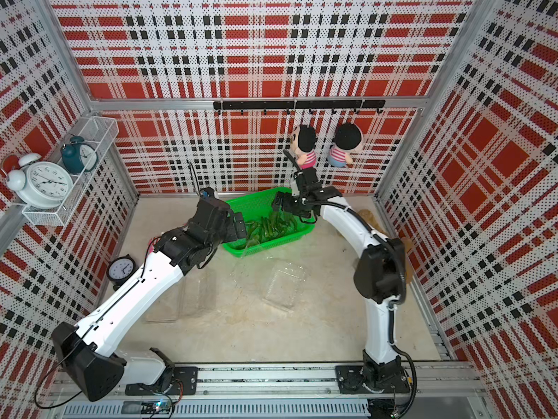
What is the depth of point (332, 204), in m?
0.663
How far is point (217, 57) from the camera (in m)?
0.816
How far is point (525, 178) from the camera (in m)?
0.622
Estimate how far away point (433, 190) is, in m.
0.931
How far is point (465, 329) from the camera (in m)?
0.802
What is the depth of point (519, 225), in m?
0.636
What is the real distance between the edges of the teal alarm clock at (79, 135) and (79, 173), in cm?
11.1
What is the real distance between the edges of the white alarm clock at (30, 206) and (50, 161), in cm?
12.3
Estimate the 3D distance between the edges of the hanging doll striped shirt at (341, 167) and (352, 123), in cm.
16.4
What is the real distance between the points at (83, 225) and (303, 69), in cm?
91.4
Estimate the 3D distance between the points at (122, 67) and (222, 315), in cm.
87.9
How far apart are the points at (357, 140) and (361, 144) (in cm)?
2.3
